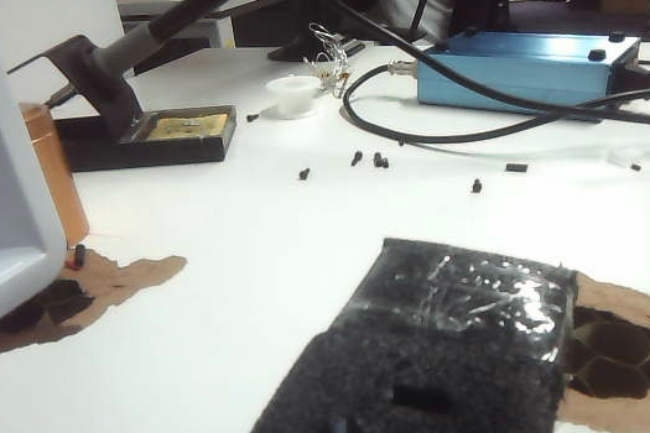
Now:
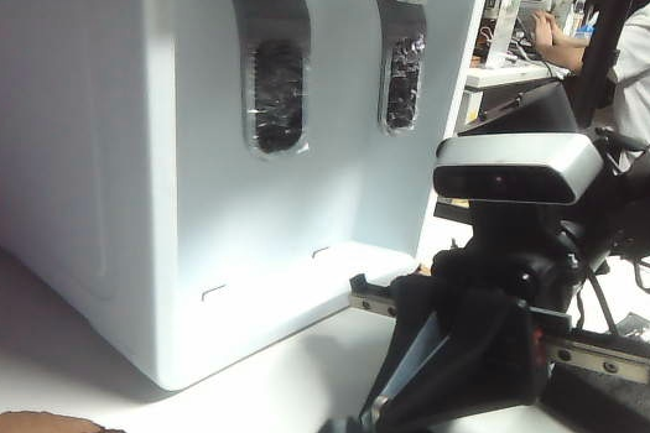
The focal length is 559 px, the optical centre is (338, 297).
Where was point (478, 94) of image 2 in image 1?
[227, 15]
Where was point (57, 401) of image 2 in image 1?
out of view
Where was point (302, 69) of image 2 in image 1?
out of view
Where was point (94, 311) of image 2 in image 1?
out of view
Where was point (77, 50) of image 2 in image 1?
out of view
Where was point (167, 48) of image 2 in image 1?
out of view
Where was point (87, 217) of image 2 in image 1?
out of view
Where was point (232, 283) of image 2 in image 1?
out of view
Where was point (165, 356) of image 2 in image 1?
out of view
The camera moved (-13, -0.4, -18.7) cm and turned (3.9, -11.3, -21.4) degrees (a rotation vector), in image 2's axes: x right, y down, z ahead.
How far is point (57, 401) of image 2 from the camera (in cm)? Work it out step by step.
Same point in image 1: out of view, so can't triangulate
Depth ~ 31.7 cm
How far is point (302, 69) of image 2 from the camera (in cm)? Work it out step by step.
Same point in image 1: out of view, so can't triangulate
Depth ~ 27.9 cm
